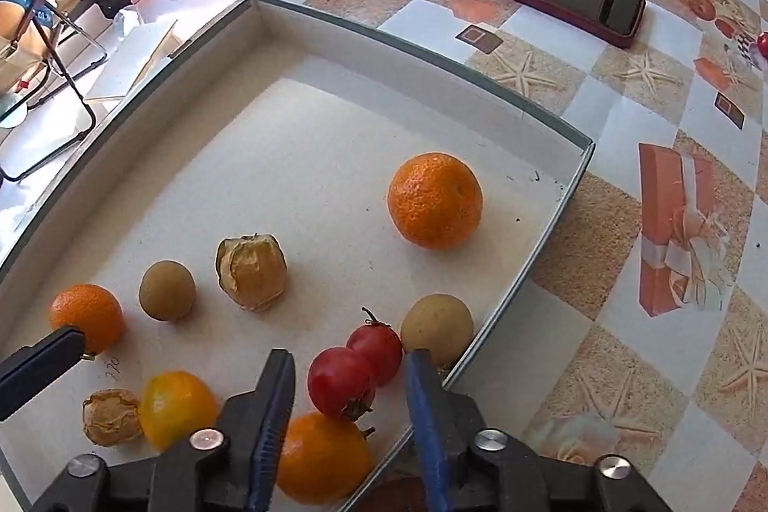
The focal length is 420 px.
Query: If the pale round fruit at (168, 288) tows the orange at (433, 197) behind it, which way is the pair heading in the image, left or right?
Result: left
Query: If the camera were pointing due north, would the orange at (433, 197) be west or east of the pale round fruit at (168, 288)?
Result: east
